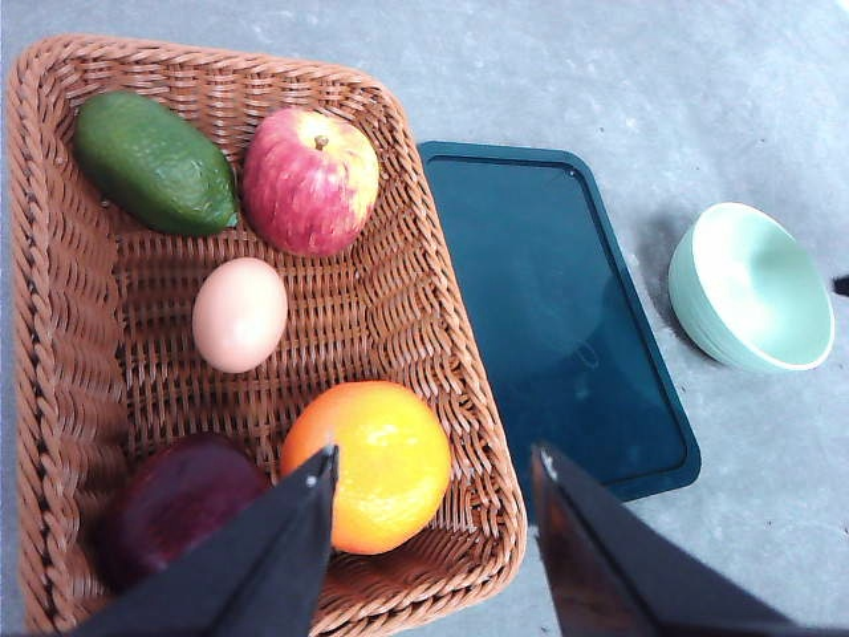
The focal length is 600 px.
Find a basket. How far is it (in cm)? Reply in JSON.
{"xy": [438, 400], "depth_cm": 31.8}
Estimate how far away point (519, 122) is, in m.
0.504
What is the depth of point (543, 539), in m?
0.115
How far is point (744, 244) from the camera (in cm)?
54.0
